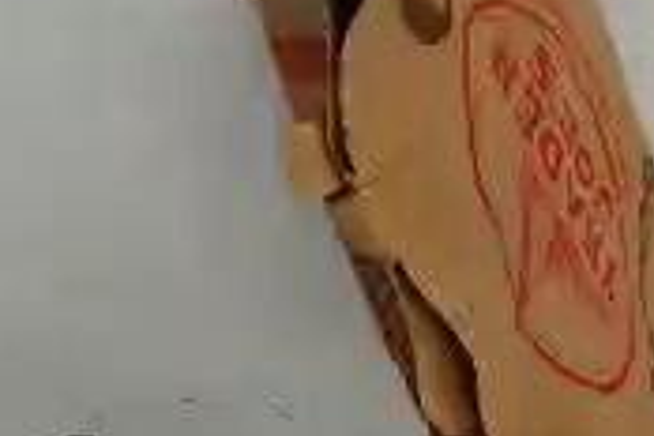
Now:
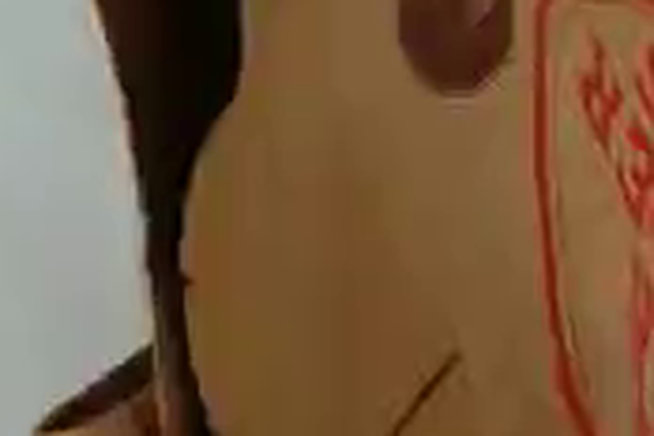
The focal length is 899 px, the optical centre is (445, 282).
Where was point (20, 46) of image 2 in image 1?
[123, 63]
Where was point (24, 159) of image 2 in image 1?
[121, 143]
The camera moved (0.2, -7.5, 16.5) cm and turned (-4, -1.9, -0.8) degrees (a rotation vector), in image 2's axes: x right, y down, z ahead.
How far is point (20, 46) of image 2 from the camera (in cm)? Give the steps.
Match in image 1: (123, 63)
Lens distortion: small
With the camera's turn undone = (123, 63) rotated by (4, 1.9, 0.8) degrees = (154, -6)
Parallax in x = 154 - 20 = 134 px
Pixels from centre = 154 - 445 = -291 px
Depth = (focal length · move right - pixels from centre · move ahead) / parallax = (899 · 0.2 - (-291) · 16.5) / 134 = (179.8 - (-4801.5)) / 134 = 4981.3 / 134 = 37.2 cm
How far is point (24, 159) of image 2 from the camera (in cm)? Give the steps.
Match in image 1: (121, 143)
Lens distortion: small
With the camera's turn undone = (121, 143) rotated by (4, 1.9, 0.8) degrees = (153, 76)
Parallax in x = 153 - 24 = 129 px
Pixels from centre = 153 - 445 = -292 px
Depth = (focal length · move right - pixels from centre · move ahead) / parallax = (899 · 0.2 - (-292) · 16.5) / 129 = (179.8 - (-4818)) / 129 = 4997.8 / 129 = 38.7 cm
